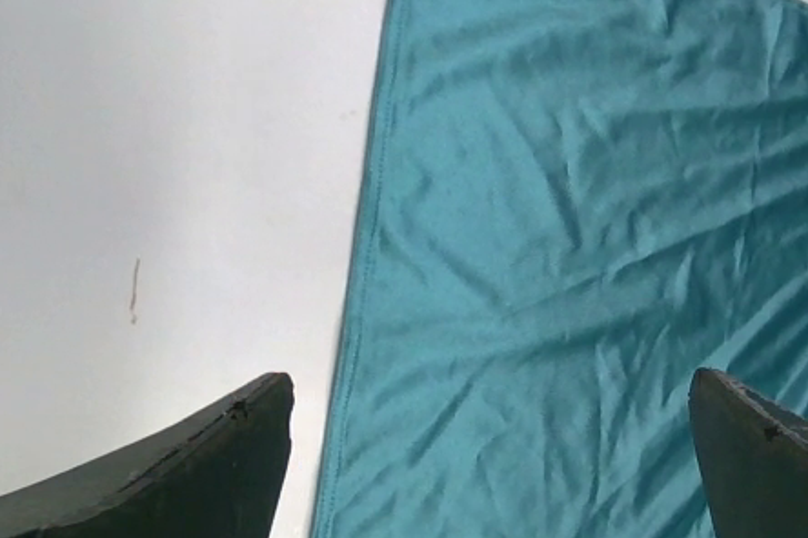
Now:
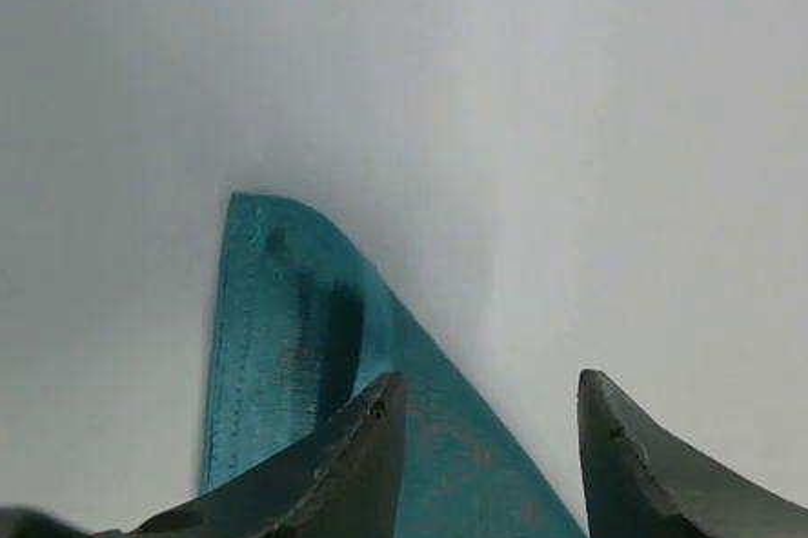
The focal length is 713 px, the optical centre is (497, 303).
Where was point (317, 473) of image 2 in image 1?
on the gripper
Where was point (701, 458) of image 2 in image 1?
on the gripper
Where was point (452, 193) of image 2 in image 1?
out of view
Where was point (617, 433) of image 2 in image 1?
on the gripper
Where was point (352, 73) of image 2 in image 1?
out of view
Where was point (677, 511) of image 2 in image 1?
on the gripper
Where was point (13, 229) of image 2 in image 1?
out of view
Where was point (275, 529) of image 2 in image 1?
on the gripper
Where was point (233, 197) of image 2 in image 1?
out of view
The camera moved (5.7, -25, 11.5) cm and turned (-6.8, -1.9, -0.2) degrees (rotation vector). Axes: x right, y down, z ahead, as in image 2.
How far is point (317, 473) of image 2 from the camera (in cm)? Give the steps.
Same point in image 1: it moves with the camera, so can't triangulate
Depth by eye ≈ 9.1 cm
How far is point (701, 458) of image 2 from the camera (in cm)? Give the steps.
Same point in image 1: it moves with the camera, so can't triangulate
Depth by eye ≈ 9.7 cm
